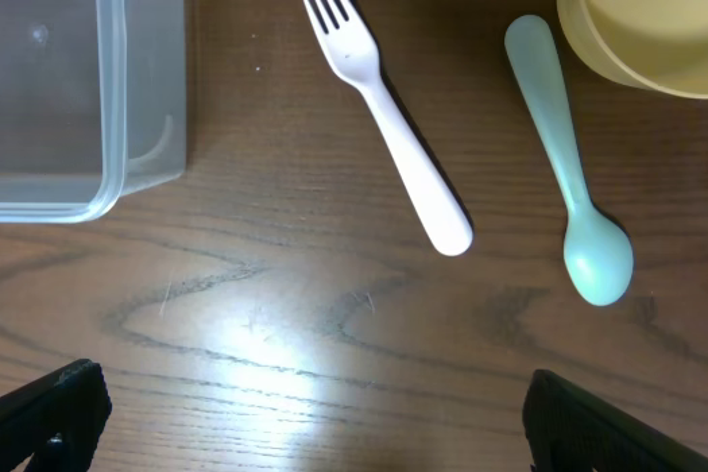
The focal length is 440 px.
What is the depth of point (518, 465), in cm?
26.9
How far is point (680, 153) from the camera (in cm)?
22.5
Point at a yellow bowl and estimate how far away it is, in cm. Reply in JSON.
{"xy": [661, 46], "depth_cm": 21.4}
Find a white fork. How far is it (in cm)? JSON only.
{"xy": [344, 35], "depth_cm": 22.7}
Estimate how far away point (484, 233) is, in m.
0.244
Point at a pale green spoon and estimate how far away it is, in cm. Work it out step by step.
Position in the image: (599, 251)
Edges: (511, 25), (615, 300)
Apparent span = √((615 - 511)² + (300 - 25)²) = 294 px
Actual span ≈ 15.6 cm
Depth = focal length · actual span / apparent span = 440 · 15.6 / 294 = 23.3 cm
